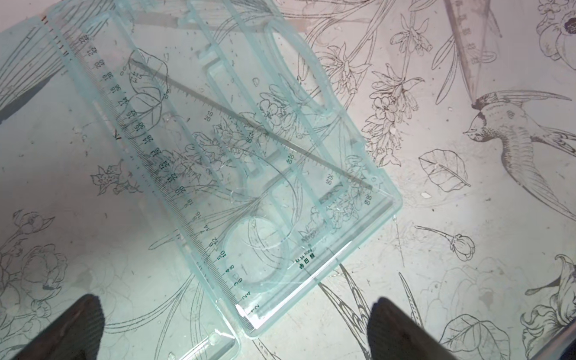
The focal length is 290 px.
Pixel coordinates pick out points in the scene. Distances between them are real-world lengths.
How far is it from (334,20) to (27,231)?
0.273m

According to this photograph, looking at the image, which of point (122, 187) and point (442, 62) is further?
point (442, 62)

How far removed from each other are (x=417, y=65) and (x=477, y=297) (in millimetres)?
183

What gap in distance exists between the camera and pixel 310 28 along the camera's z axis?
0.777 feet

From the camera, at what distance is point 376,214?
246 mm

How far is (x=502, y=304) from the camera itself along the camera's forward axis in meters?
0.278

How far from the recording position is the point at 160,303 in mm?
193

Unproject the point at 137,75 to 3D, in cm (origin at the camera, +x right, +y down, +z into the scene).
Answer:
(-11.0, -7.2, 19.1)

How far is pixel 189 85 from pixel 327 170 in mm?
123

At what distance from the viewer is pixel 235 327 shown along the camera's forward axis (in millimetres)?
209

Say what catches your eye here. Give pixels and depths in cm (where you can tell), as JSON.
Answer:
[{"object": "straight scale", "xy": [150, 150], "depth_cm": 19.3}, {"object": "clear set square", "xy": [262, 127]}]

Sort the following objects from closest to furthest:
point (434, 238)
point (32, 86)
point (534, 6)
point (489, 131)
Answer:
point (32, 86) < point (434, 238) < point (489, 131) < point (534, 6)

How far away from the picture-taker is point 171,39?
20.0cm

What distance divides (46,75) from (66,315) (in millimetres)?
176

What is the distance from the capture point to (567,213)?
0.305 meters

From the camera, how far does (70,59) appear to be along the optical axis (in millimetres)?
177

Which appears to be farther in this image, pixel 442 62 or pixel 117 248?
pixel 442 62

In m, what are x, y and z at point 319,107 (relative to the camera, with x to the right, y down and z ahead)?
(0.023, -0.055, 0.236)
